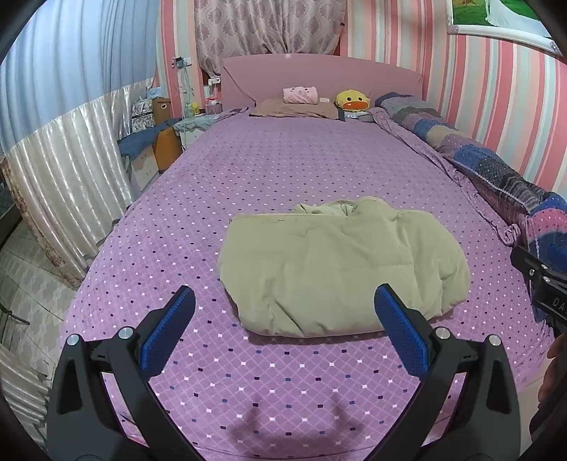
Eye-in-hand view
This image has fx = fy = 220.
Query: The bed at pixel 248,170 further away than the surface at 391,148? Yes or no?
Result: No.
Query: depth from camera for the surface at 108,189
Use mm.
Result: 1229 millimeters.
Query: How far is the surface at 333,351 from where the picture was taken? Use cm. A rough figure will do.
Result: 34 centimeters.
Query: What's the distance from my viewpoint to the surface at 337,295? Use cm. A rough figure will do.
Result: 28 centimeters.
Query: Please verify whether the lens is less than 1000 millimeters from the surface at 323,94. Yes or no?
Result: No.
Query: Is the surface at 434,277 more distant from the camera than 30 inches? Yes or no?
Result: No.
